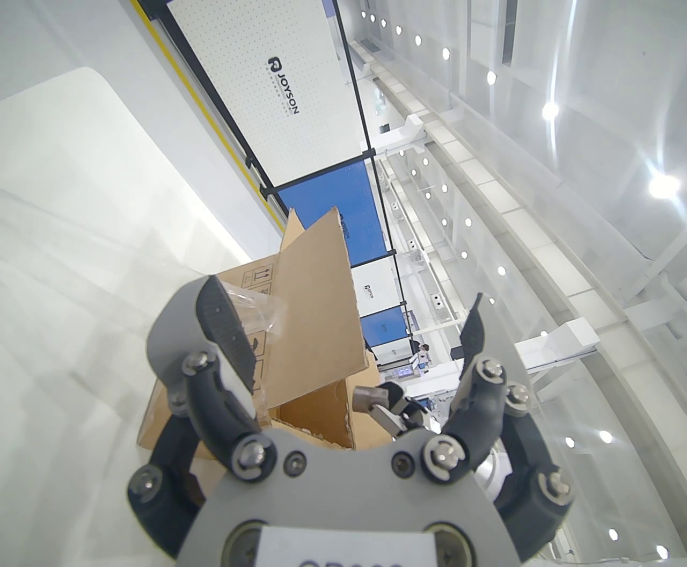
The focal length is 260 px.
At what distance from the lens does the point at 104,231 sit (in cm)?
29.8

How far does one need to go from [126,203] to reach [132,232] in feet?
0.14

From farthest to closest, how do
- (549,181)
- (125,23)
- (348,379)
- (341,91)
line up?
(549,181), (341,91), (125,23), (348,379)

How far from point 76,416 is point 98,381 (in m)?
0.04

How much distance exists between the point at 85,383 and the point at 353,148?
2.59 meters

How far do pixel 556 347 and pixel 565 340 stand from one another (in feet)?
0.83

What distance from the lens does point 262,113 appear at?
206.4cm

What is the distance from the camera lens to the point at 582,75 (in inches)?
136.78

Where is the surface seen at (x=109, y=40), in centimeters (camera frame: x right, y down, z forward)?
(-121.0, -122.0, 112.8)

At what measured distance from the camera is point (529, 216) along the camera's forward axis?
528.4 centimetres

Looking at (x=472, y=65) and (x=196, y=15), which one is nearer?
(x=196, y=15)

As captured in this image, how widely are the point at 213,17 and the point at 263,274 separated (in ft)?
7.48

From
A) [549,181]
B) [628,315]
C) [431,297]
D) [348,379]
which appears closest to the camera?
[348,379]

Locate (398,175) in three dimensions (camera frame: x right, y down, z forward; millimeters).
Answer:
(1530, -3356, 7916)

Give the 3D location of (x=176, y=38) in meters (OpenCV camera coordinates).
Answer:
(-1.195, -1.685, 1.612)

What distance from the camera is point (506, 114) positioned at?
5068 mm

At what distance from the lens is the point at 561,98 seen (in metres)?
3.92

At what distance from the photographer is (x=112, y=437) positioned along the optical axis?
0.24m

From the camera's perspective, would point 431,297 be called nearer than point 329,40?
No

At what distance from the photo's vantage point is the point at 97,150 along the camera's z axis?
0.31 m

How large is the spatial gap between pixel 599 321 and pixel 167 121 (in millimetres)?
6162

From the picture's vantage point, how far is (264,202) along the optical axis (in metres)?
2.55

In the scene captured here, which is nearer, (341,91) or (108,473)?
(108,473)
